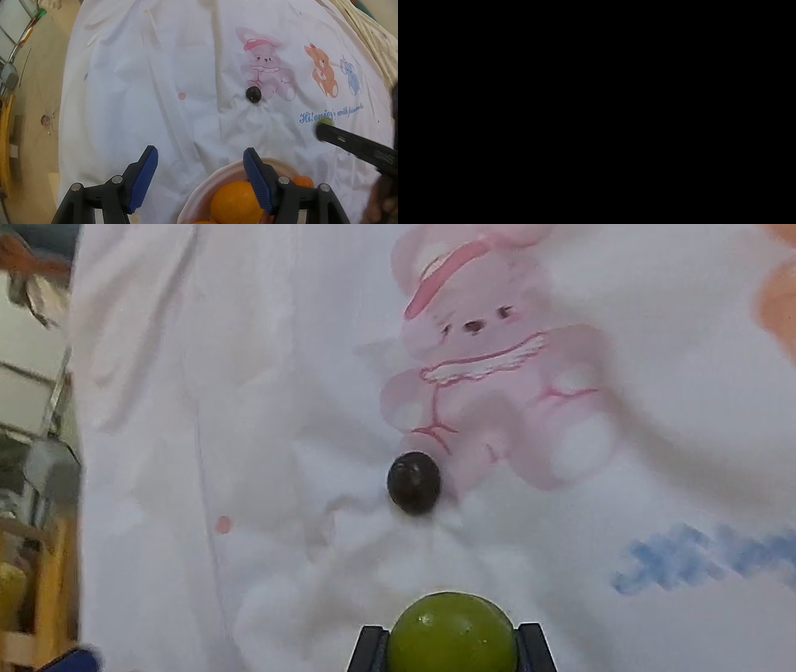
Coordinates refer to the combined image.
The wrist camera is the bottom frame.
**Question:** The white cloth at pixel (761,665) and the dark fruit at pixel (415,481): which of them is farther from the lens?
**Answer:** the dark fruit

**Question:** Tell me the distance between the dark fruit at pixel (415,481) and the green fruit at pixel (451,654). Roughly is fine.
**Answer:** approximately 0.11 m

**Question:** Find the depth of the green fruit at pixel (451,654). Roughly is fine.
**Answer:** approximately 0.11 m

